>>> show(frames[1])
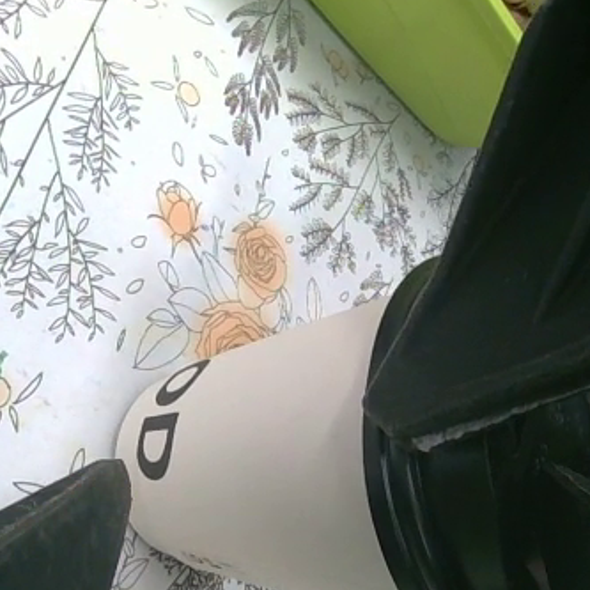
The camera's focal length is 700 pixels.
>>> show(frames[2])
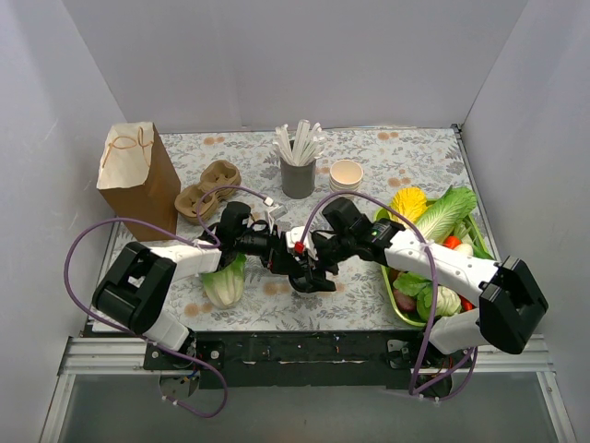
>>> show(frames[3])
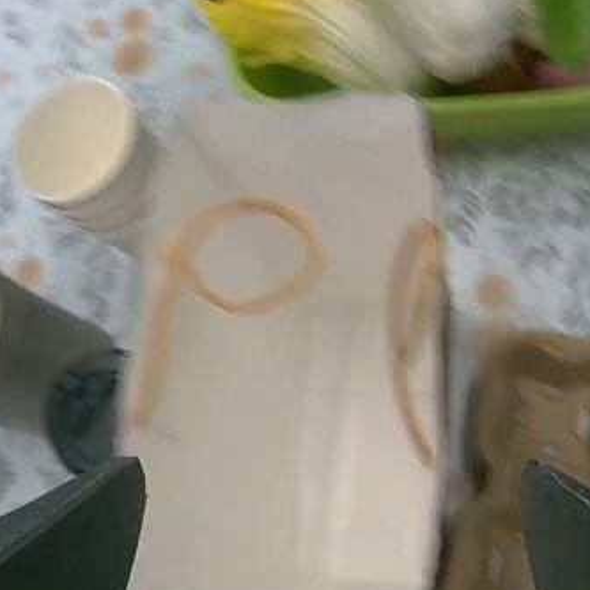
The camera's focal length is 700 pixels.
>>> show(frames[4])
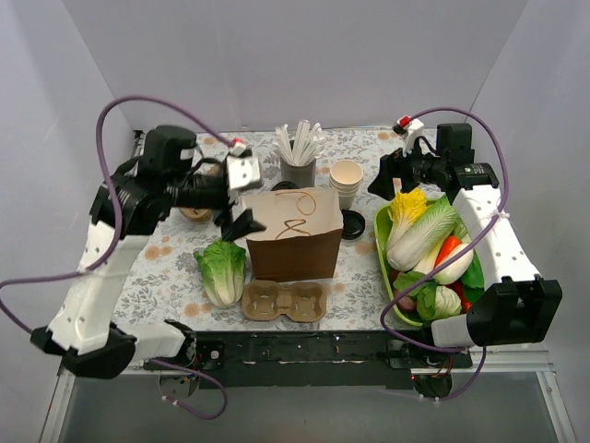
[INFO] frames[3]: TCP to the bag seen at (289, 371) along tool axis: 0.100 meters.
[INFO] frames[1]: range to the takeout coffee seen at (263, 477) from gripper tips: 0.015 meters.
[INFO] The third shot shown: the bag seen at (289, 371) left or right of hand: Left.
